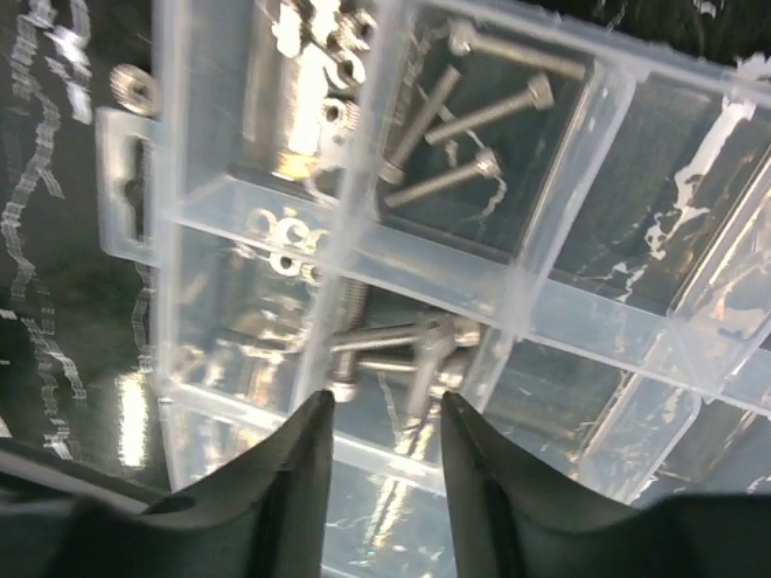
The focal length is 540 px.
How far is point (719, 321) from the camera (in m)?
0.167
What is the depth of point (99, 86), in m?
0.167
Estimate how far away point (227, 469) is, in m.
0.090
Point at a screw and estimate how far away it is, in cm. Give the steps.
Location: (537, 96)
Edge pixels: (442, 124), (549, 88)
Size in pixels = √((549 - 442)² + (124 - 88)²) = 113 px
Real size ≈ 3.0 cm
Distance = focal length · real size / size in pixels = 540 · 3.0 / 113 = 14.3 cm
